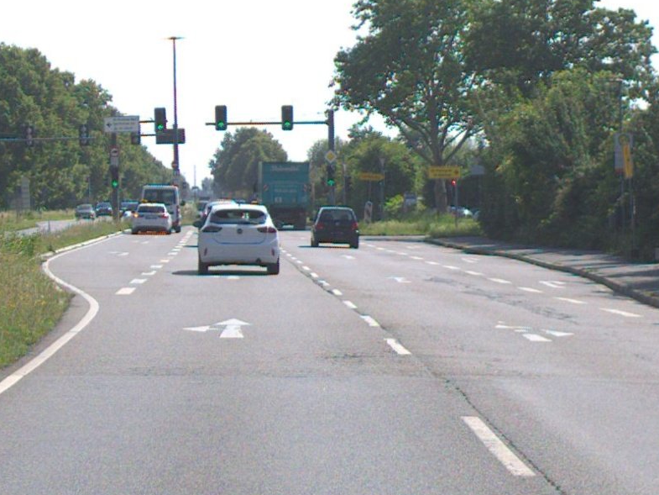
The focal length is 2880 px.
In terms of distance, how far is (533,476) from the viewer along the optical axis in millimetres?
16412

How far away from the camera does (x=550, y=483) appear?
1596 centimetres

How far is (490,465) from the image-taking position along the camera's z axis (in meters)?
17.1

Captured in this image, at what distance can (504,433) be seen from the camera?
19.2 m
